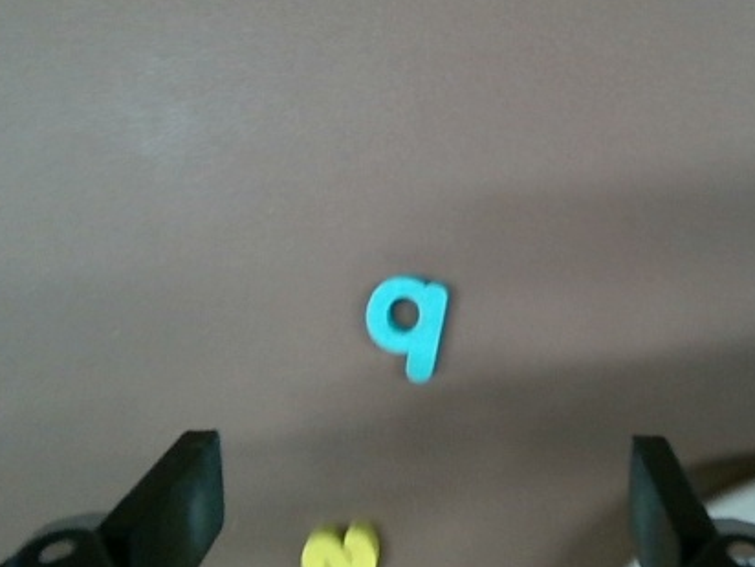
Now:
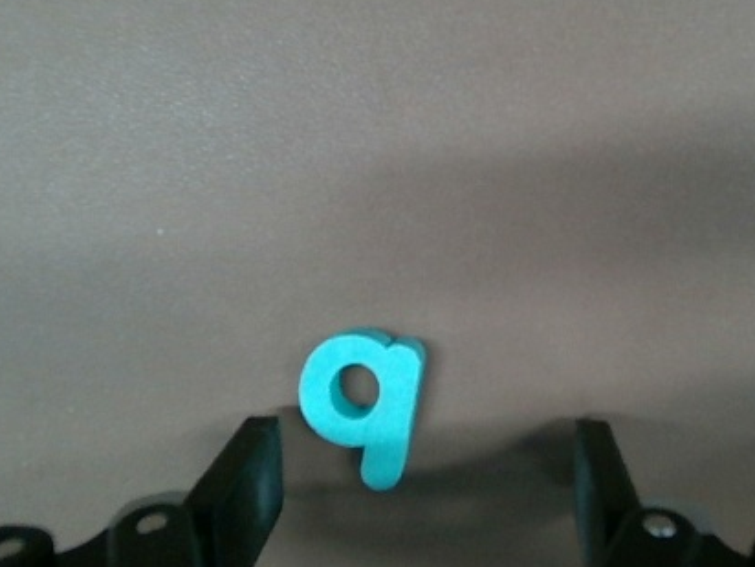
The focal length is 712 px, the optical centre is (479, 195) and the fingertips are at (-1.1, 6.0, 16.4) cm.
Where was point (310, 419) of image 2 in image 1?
[371, 333]
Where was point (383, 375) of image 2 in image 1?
[422, 305]
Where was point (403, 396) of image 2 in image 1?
[435, 320]
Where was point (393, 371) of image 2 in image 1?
[428, 302]
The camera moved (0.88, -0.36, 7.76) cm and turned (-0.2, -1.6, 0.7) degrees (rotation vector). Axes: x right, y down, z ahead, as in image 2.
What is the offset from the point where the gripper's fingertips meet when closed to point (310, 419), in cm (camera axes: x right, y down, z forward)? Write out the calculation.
Same point in image 1: (371, 333)
Lens distortion: small
Without the rotation = (371, 333) rotated by (0.2, 1.6, -0.7) degrees = (393, 331)
Shift in y = 331 - 419 = -88 px
Pixels from centre = 331 - 195 = 136 px
Depth = (focal length * move down - pixels from centre * move ahead) / shift = (712 * (-0.36) - 136 * 7.76) / (-88) = (-256.32 - 1055.36) / (-88) = -1311.68 / (-88) = 14.9 cm
Right of the camera = (x - centre x) * depth / focal length = (310 - 479) * 14.9 / 712 = -3.5 cm
Down from the camera = (y - centre y) * depth / focal length = (419 - 195) * 14.9 / 712 = 4.7 cm
Offset = (right, down, depth) - fingertips = (-3.5, 4.7, 14.9) - (-1.1, 6.0, 16.4) = (-2.4, -1.3, -1.5) cm
Between the fingers? maybe
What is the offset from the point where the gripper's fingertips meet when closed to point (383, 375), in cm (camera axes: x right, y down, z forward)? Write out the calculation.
Same point in image 1: (422, 305)
Lens distortion: small
Without the rotation = (422, 305) rotated by (0.2, 1.6, -0.7) degrees = (443, 303)
Shift in y = 303 - 375 = -72 px
Pixels from centre = 303 - 195 = 108 px
Depth = (focal length * move down - pixels from centre * move ahead) / shift = (712 * (-0.36) - 108 * 7.76) / (-72) = (-256.32 - 838.08) / (-72) = -1094.4 / (-72) = 15.2 cm
Right of the camera = (x - centre x) * depth / focal length = (383 - 479) * 15.2 / 712 = -2.0 cm
Down from the camera = (y - centre y) * depth / focal length = (375 - 195) * 15.2 / 712 = 3.8 cm
Offset = (right, down, depth) - fingertips = (-2.0, 3.8, 15.2) - (-1.1, 6.0, 16.4) = (-0.9, -2.2, -1.2) cm
Between the fingers? no
